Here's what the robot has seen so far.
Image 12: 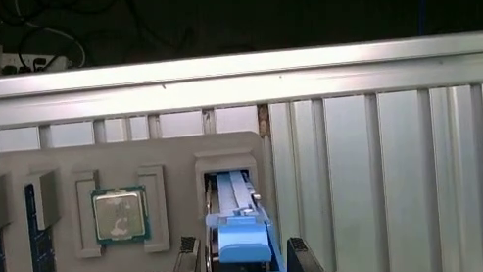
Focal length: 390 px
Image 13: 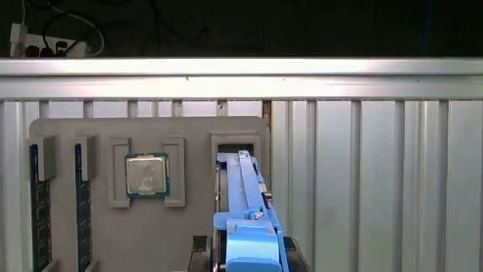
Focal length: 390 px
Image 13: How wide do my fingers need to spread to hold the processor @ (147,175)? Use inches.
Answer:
1.4 inches wide.
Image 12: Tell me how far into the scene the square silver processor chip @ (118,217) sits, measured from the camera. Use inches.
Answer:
The camera is 10.4 inches from the square silver processor chip @ (118,217).
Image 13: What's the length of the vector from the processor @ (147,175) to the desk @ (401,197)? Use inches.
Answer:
Roughly 9.0 inches in a straight line.
